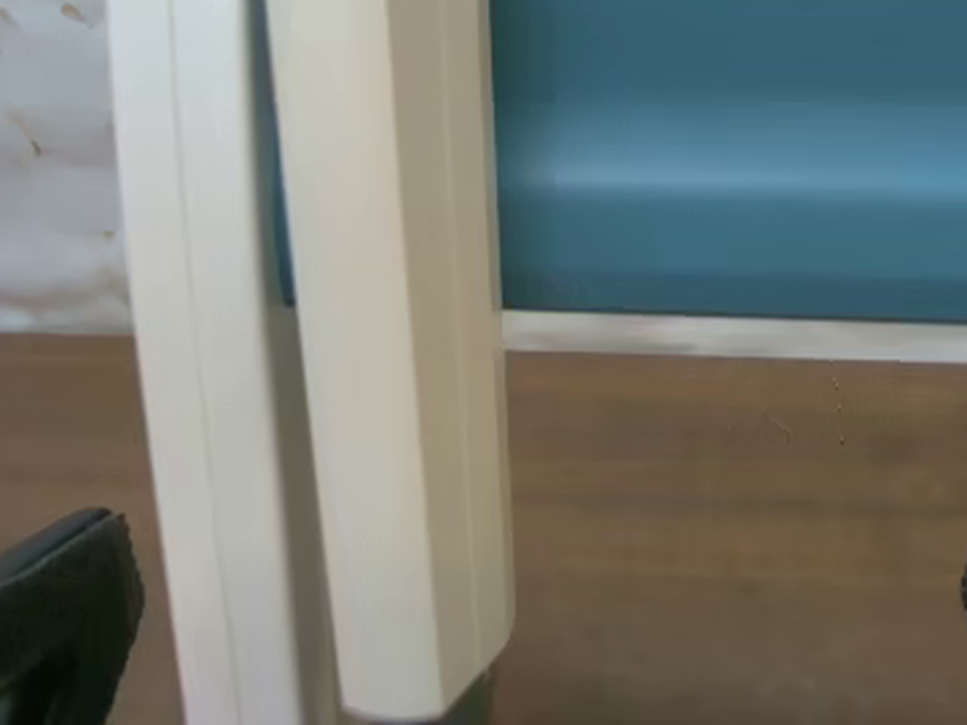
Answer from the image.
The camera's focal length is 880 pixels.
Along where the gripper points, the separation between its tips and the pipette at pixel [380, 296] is 1.2 centimeters.
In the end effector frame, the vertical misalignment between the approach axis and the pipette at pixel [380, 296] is 2.1 centimeters up.
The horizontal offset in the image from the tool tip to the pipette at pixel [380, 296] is 2.0 centimeters to the left.
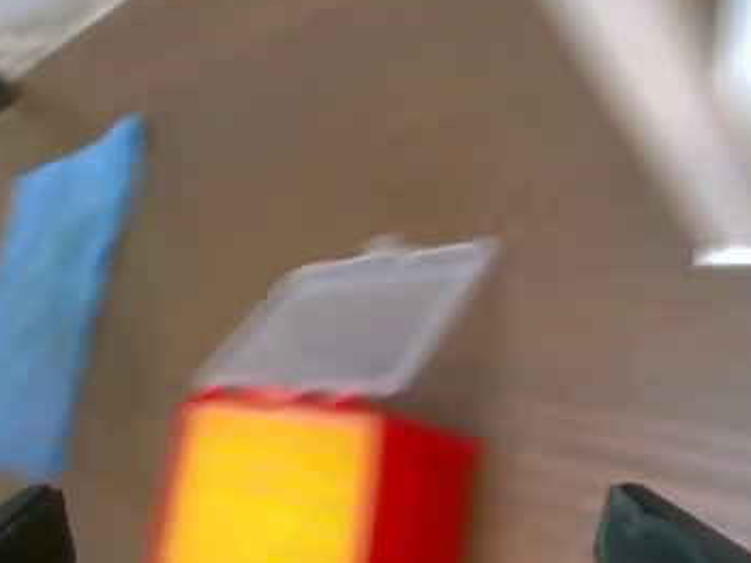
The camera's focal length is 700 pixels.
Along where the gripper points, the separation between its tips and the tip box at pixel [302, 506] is 10.7 centimeters.
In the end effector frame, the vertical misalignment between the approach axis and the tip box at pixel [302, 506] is 11.4 centimeters down.
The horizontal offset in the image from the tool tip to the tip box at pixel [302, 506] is 1.2 centimeters to the left.
